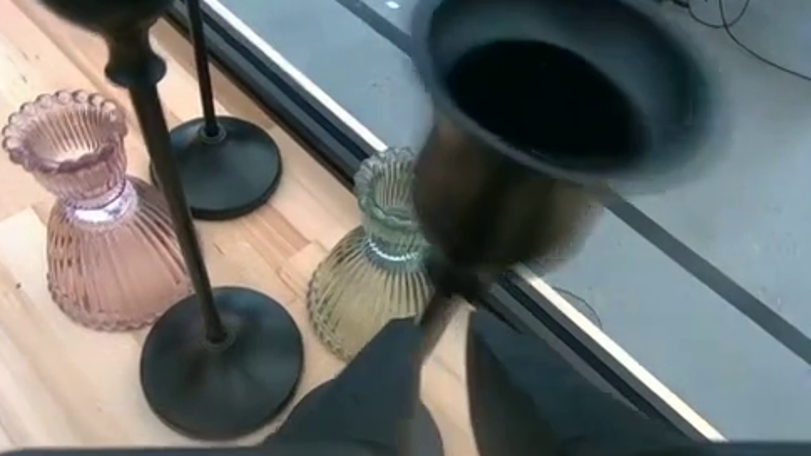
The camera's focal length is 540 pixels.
### If the fingertips moved straight toward the thin black stem at (199, 57) and could travel 40 cm, would they fall short of it?
no

### State whether the gripper appears to the left or right of the slim black stemmed candle holder at (228, 162) in the photo.
right

### Please state whether the slim black stemmed candle holder at (228, 162) is down or up from the thin black stem at (199, 57) in the image frame.
down

